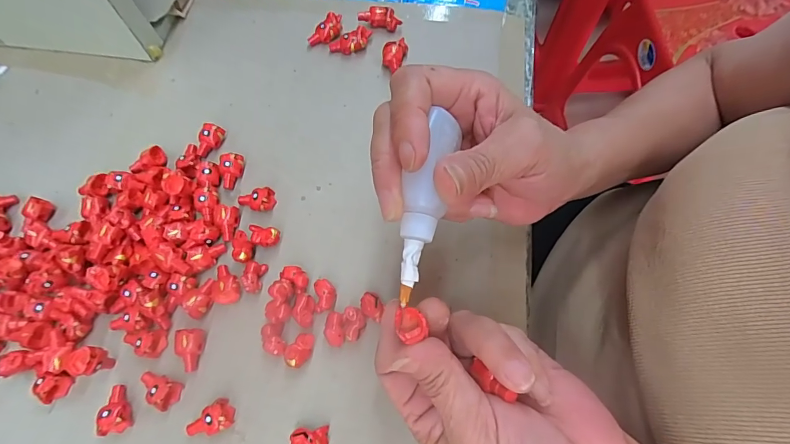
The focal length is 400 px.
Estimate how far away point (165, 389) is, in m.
0.234
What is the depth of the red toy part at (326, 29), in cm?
34.9
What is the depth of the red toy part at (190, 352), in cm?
24.9
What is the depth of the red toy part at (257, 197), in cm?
28.8
